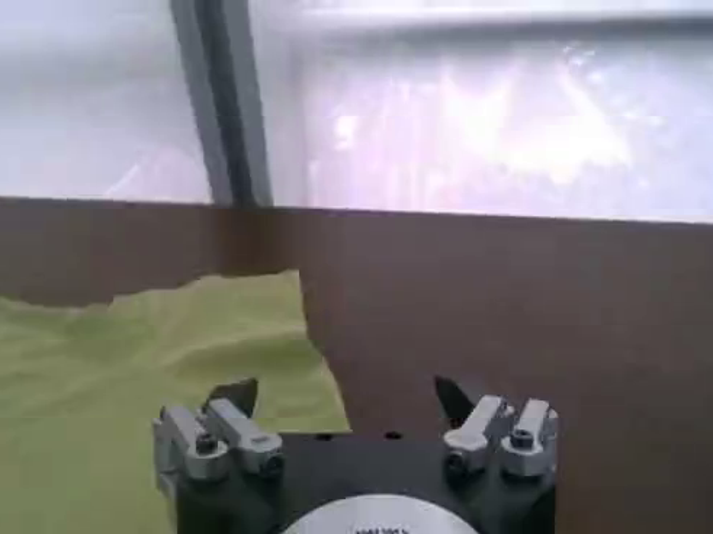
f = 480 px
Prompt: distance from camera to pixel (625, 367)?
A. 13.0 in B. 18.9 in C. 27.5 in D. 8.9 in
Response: A. 13.0 in

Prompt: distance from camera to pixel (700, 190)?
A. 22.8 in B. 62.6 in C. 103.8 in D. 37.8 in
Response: A. 22.8 in

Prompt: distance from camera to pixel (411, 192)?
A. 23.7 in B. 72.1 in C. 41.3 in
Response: A. 23.7 in

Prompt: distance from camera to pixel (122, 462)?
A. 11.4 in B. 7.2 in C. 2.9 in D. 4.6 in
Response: A. 11.4 in

